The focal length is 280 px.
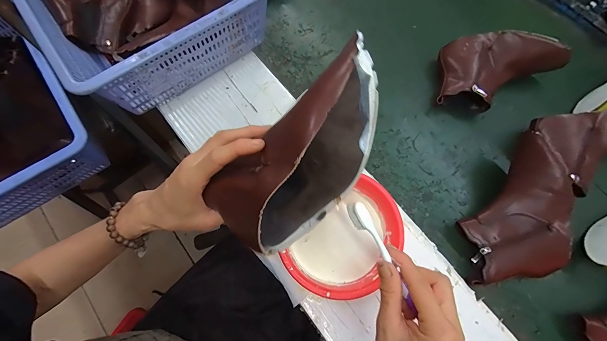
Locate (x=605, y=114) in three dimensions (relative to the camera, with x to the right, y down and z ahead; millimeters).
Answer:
(588, -109, 538)

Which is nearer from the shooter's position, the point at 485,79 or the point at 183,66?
the point at 183,66

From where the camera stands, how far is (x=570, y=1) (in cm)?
72.0

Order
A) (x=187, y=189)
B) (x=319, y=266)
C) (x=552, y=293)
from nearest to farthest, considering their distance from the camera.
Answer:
1. (x=187, y=189)
2. (x=319, y=266)
3. (x=552, y=293)

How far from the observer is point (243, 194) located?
257mm

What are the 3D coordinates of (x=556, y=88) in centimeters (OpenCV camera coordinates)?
(59.7, -19.3, 65.2)

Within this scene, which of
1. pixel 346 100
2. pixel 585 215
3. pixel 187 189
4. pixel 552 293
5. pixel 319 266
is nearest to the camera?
pixel 187 189

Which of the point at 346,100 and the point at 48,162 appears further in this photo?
the point at 48,162

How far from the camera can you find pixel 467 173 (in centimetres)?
57.3

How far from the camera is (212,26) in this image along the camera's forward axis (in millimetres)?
458

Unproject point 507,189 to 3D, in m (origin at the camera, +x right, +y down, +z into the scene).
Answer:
(0.374, 0.034, 0.507)

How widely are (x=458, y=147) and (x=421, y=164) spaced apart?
9.5 centimetres

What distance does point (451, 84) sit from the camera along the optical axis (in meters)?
0.595

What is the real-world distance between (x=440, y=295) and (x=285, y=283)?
255 mm

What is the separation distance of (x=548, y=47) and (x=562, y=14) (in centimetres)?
28.8

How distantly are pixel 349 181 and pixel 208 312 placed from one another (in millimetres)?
334

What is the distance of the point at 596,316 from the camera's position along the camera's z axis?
471 mm

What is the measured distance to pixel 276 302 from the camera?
1.714ft

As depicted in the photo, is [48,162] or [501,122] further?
[501,122]

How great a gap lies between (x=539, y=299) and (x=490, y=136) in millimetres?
325

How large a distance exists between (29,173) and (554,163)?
86.9 centimetres

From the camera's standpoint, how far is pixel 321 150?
0.321m

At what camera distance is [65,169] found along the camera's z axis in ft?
1.708
